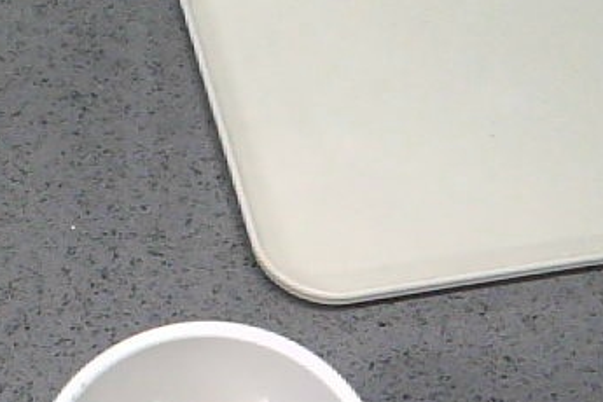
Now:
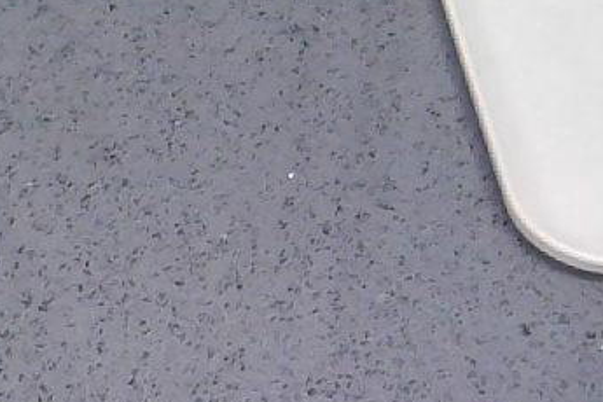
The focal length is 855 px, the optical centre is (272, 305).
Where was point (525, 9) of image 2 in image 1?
[272, 81]
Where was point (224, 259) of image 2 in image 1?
[13, 304]
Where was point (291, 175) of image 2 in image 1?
[72, 227]
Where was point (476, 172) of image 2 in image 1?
[231, 222]
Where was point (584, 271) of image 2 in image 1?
[314, 303]
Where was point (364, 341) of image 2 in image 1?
hidden
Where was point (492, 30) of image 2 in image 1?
[244, 99]
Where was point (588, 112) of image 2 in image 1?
[320, 170]
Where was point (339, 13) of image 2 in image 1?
[114, 81]
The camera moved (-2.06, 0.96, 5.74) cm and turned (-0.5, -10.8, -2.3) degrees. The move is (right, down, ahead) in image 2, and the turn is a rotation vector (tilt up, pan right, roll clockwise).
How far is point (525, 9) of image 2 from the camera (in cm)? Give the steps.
Same point in image 1: (272, 81)
Lens distortion: small
With the camera's turn undone = (272, 81) rotated by (0.5, 10.8, 2.3) degrees = (445, 72)
Parallax in x = 445 - 525 = -80 px
Pixels from centre = 445 - 272 = 173 px
Depth = (focal length * move right - pixels from centre * move ahead) / parallax = (855 * (-2.06) - 173 * 5.74) / (-80) = (-1761.3 - 993.02) / (-80) = -2754.32 / (-80) = 34.4 cm
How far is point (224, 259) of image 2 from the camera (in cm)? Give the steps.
Same point in image 1: (13, 304)
Lens distortion: small
With the camera's turn undone = (13, 304) rotated by (0.5, 10.8, 2.3) degrees = (182, 290)
Parallax in x = 182 - 224 = -42 px
Pixels from centre = 182 - 272 = -90 px
Depth = (focal length * move right - pixels from centre * move ahead) / parallax = (855 * (-2.06) - (-90) * 5.74) / (-42) = (-1761.3 - (-516.6)) / (-42) = -1244.7 / (-42) = 29.6 cm
